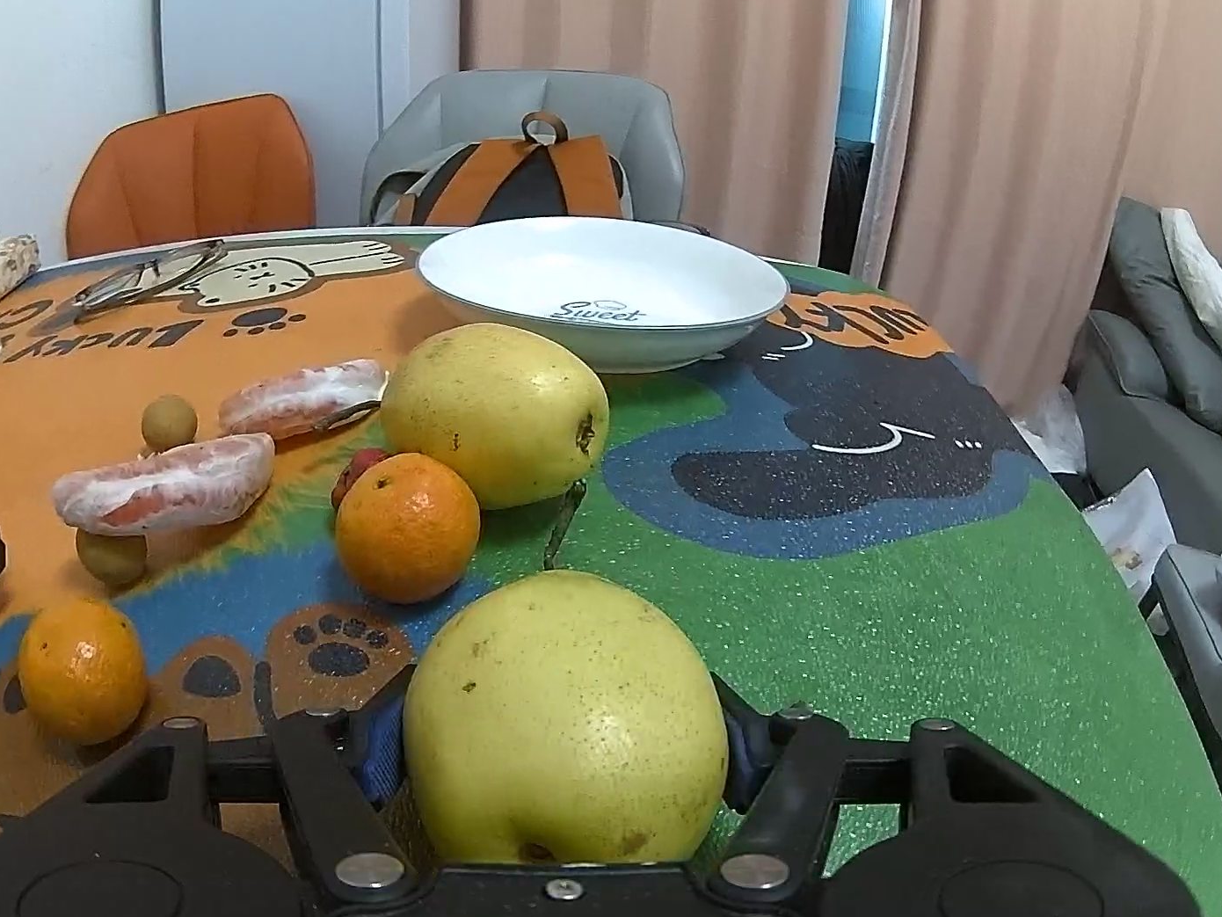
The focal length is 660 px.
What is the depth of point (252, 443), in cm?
21.3
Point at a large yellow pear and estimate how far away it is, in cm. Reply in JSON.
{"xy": [562, 715], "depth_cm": 8.9}
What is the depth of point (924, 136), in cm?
119.7
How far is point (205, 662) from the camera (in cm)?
16.7
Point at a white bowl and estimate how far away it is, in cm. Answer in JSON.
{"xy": [630, 294], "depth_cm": 38.2}
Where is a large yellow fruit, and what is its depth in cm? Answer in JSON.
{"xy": [503, 405], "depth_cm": 18.8}
